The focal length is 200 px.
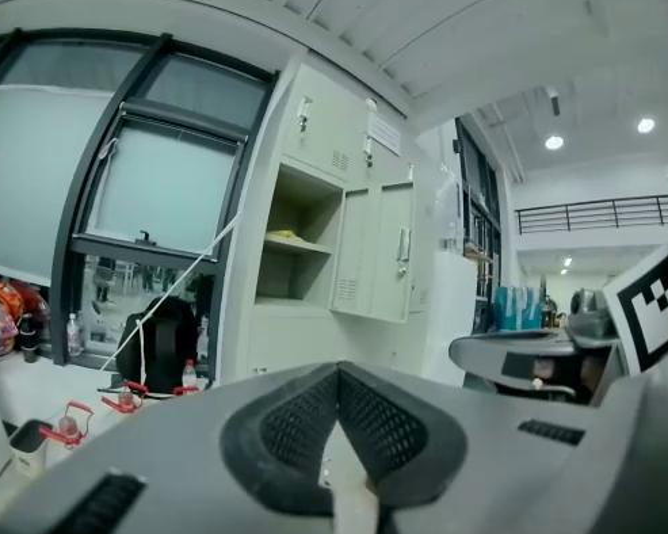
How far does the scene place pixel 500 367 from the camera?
0.369 feet

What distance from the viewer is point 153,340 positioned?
64.7 centimetres

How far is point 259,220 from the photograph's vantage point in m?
0.523

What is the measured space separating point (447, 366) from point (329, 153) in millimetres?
1259

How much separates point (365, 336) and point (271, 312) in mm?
373

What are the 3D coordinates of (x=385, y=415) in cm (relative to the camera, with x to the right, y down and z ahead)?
(2.1, 6.1, 7.1)

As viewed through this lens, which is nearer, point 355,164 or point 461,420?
point 461,420

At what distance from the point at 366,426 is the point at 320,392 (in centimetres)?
2.7

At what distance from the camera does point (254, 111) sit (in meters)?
1.194

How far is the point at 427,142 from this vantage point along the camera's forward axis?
192.0cm

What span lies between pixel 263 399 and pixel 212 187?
1315 mm

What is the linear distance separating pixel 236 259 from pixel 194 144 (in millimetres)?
902

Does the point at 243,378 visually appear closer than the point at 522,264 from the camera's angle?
Yes

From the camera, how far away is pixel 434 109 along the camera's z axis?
1.430 metres

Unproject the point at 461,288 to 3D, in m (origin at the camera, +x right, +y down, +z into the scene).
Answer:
(0.756, 0.126, 1.098)

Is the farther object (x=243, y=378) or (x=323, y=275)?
(x=323, y=275)

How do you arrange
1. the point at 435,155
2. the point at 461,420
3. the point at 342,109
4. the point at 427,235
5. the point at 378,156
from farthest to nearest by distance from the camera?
the point at 435,155, the point at 427,235, the point at 378,156, the point at 342,109, the point at 461,420

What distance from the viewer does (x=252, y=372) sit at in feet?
1.653

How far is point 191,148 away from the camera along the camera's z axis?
3.218ft

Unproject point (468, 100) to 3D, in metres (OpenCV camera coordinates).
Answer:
(1.093, -1.355, 1.207)

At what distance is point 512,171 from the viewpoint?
4.609 meters

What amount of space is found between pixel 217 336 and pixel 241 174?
96.5cm

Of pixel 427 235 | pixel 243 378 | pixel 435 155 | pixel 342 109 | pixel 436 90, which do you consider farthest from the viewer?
pixel 435 155
